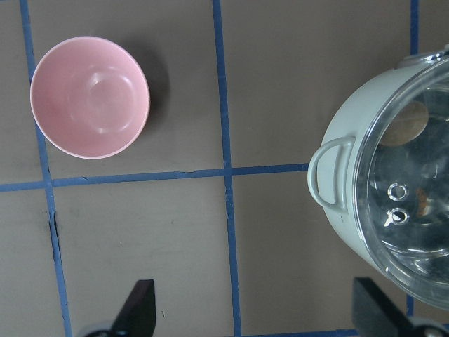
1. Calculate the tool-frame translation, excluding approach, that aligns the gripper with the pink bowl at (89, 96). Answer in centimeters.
19 cm to the left, then 12 cm up
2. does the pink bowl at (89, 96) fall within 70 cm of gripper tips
yes
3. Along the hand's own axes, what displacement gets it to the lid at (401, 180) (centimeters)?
19 cm to the right, then 2 cm up, then 23 cm forward
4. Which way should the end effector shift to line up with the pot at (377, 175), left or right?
right
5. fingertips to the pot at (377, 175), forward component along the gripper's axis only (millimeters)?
roughly 228 mm
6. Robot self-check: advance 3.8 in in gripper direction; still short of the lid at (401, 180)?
yes
